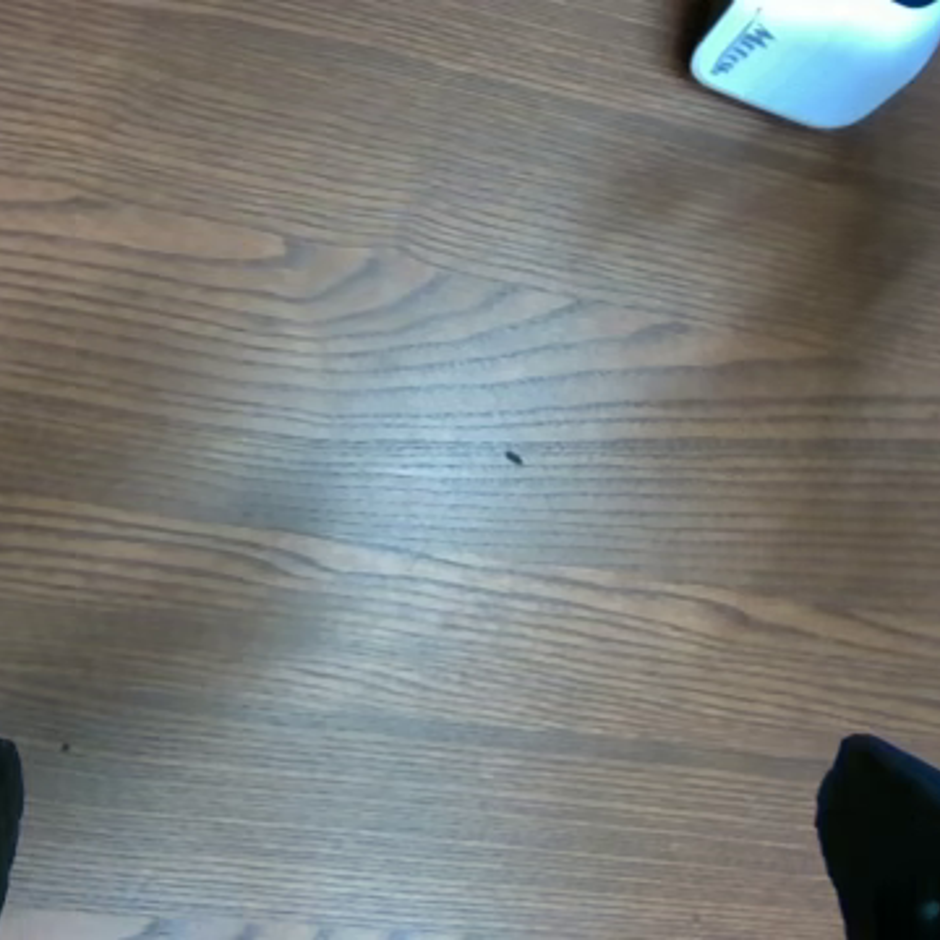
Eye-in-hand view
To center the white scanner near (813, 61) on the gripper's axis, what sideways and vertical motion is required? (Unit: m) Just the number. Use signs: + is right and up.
(0.169, 0.072)
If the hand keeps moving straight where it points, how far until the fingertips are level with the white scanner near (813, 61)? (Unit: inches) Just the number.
12.9
